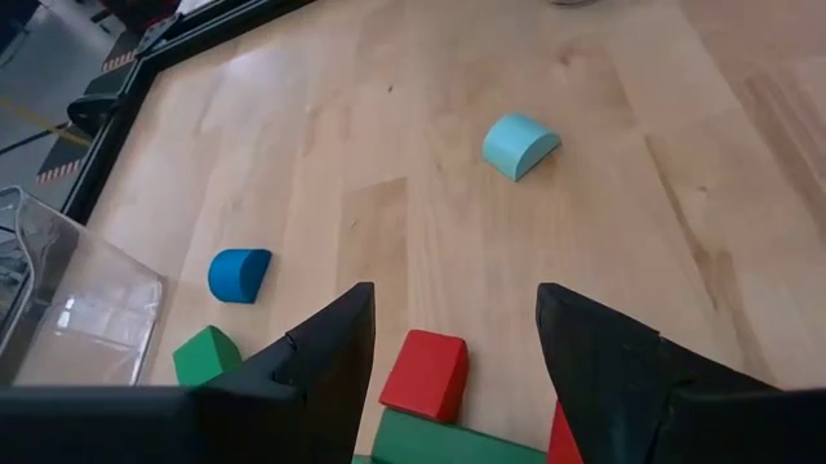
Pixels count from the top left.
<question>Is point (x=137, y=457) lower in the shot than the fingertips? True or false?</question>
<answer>True.</answer>
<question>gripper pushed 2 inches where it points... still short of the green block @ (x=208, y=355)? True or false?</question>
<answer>true</answer>
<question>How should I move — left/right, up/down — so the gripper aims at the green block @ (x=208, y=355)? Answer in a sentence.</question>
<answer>Jog 5.1 inches to the left and 3.6 inches down.</answer>
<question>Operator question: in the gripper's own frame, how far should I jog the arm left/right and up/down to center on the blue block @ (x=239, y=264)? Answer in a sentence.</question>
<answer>To line the gripper up with the blue block @ (x=239, y=264) in its own frame, it should move 4.9 inches to the left and 2.1 inches down.</answer>
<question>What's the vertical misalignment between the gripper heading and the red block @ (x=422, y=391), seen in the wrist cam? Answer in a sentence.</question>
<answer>It's 2.7 inches down.</answer>
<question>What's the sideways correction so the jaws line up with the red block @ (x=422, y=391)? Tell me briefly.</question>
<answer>Close to 0.3 inches to the left.</answer>
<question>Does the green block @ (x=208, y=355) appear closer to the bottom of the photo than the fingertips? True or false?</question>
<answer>True.</answer>
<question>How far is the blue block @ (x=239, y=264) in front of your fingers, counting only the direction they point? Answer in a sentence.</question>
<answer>That'd be 5.9 inches.</answer>
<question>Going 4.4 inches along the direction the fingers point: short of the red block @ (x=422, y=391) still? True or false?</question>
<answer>false</answer>
